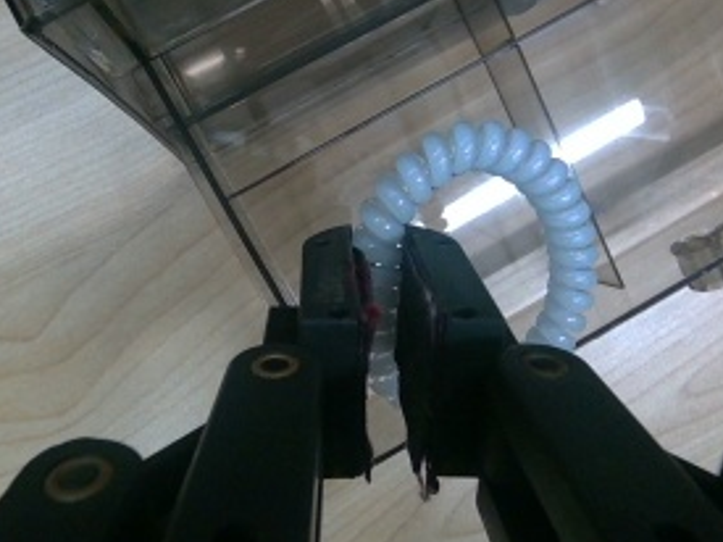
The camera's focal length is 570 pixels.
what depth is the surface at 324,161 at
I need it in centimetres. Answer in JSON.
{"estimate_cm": 17.5}

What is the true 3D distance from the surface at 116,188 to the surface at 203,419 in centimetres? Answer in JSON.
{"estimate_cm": 7.6}

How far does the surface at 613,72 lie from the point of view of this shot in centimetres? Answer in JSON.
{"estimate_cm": 18.5}

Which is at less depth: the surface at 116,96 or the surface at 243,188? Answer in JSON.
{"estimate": "surface at 116,96"}

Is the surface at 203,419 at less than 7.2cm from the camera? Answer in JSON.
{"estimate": false}

